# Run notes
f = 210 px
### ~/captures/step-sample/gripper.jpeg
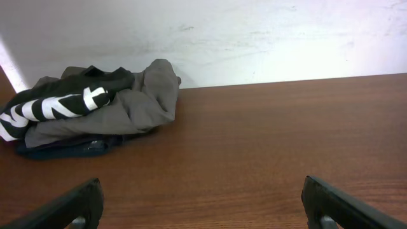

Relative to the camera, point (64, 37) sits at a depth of 56.1 centimeters.
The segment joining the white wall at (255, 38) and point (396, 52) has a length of 41.0 centimeters.
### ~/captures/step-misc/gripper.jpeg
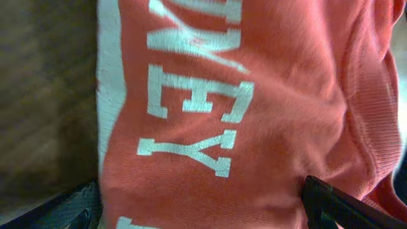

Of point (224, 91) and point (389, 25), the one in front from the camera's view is point (224, 91).
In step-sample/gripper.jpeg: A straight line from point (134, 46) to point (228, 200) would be 48.1 centimeters long.
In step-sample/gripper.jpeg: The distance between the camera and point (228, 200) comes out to 28.1 centimeters.
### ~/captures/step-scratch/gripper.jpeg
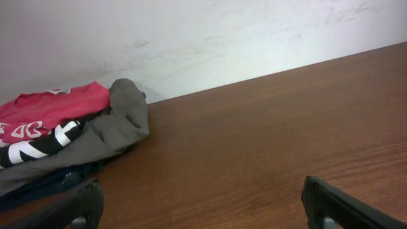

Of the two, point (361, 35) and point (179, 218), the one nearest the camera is point (179, 218).
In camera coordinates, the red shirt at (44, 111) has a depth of 38.8 centimeters.
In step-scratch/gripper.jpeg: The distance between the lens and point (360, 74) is 53.8 centimeters.
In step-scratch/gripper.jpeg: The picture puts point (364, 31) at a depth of 63.8 centimeters.
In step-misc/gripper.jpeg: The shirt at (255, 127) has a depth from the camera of 9.1 centimeters.
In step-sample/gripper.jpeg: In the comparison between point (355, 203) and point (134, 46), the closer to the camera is point (355, 203).
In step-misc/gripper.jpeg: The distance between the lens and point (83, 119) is 9.6 centimeters.
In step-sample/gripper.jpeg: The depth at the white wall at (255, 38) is 55.8 centimeters.
